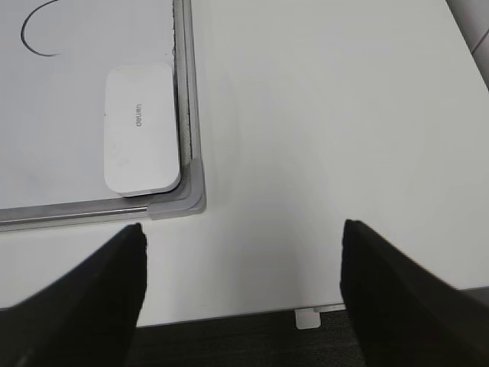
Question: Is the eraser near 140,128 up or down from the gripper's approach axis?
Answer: Down.

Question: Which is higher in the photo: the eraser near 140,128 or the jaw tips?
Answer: The eraser near 140,128.

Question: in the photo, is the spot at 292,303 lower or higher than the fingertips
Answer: Lower.

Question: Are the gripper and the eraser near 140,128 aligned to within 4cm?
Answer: No

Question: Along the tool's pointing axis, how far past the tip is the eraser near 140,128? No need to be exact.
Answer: 0.21m forward.

